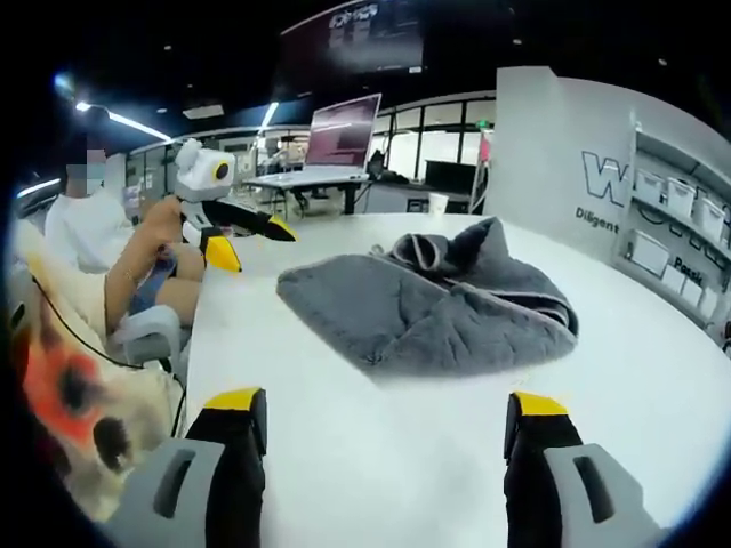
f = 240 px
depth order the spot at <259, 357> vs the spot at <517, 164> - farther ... the spot at <517, 164>
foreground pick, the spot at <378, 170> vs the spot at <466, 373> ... the spot at <466, 373>
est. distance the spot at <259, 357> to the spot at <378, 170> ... 2902 millimetres
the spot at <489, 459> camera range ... 116 millimetres
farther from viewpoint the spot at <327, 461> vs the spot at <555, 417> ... the spot at <327, 461>
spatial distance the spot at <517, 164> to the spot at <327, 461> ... 2870 millimetres
